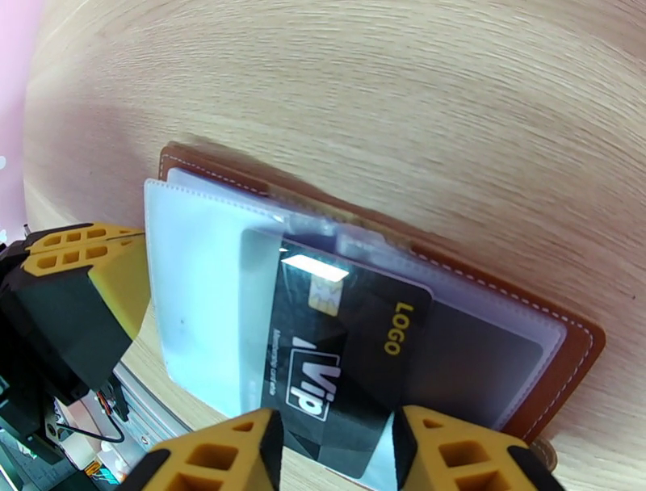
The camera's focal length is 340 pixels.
(1) If you measured from the camera, how much farther would the spot at pixel 296,420 be than the card holder near 581,342? Use inches. Leave out the unit.
Solution: 1.7
(2) Would you say the spot at pixel 107,308 lies more than 2.1 in from where the camera is? Yes or no?
Solution: Yes
(3) The spot at pixel 208,300 to the card holder near 581,342, how far? Use inches. Leave out the unit.
Solution: 4.5
(4) Of the spot at pixel 513,367 and the spot at pixel 208,300, which sits deeper in the scene?
Solution: spot at pixel 208,300
(5) What depth would a depth sensor at the camera report for the spot at pixel 73,240? Use inches. Leave out the unit.
Solution: 4.6
